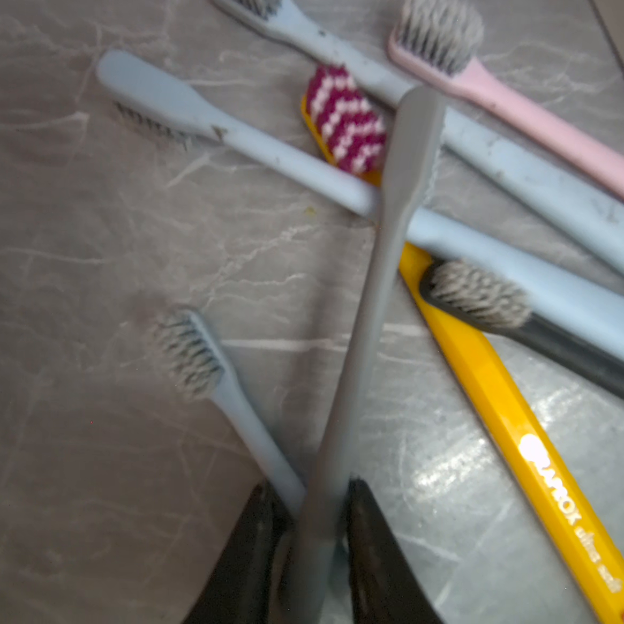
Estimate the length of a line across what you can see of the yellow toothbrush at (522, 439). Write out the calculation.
Actual span ≈ 1.2 cm
Edge pixels: (501, 453), (542, 428)
Apparent span = √((542 - 501)² + (453 - 428)²) = 48 px
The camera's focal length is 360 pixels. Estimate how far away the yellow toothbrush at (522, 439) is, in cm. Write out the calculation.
Distance = focal length · actual span / apparent span = 360 · 1.2 / 48 = 9.0 cm
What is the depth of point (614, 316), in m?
0.089
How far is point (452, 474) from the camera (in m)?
0.098
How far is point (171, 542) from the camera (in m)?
0.098
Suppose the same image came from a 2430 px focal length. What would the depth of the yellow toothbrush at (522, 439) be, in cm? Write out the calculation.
Distance = focal length · actual span / apparent span = 2430 · 1.2 / 48 = 60.8 cm
